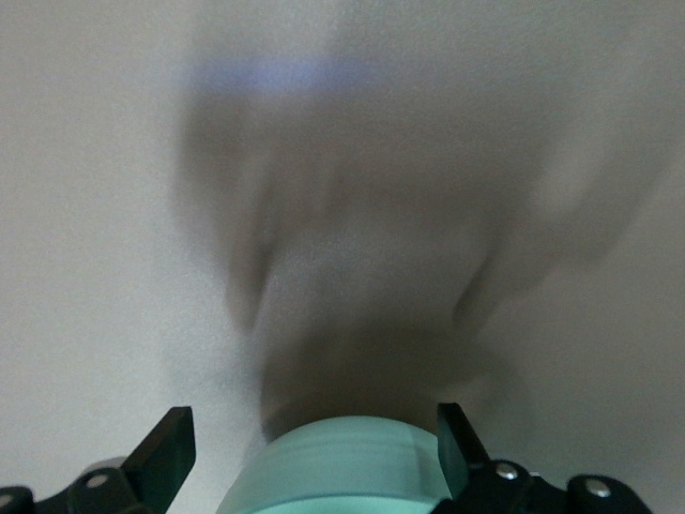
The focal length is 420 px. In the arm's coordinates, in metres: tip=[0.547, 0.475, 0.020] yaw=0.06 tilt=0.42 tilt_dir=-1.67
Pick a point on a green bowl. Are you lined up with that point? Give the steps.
Green bowl: at (343, 466)
Where the gripper would land: (317, 409)
Offset right in the picture ≈ 0.012 m
Offset up in the picture ≈ -0.003 m
Picture right, in the arm's axes = (cos(yaw), sin(yaw)) = (cos(0.06), sin(0.06)) = (0.998, 0.060)
Picture up, in the arm's axes = (-sin(yaw), cos(yaw)) = (-0.060, 0.998)
Move = offset right · picture right + offset up · picture up = 0.012 · (0.998, 0.060) + (-0.003) · (-0.060, 0.998) = (0.012, -0.002) m
New position = tip + move = (0.547, 0.475) + (0.012, -0.002) = (0.559, 0.473) m
Distance to move = √(0.012² + (-0.002)²) = 0.012 m
Lined up (within 0.02 m)? 0.012 < 0.02, so yes
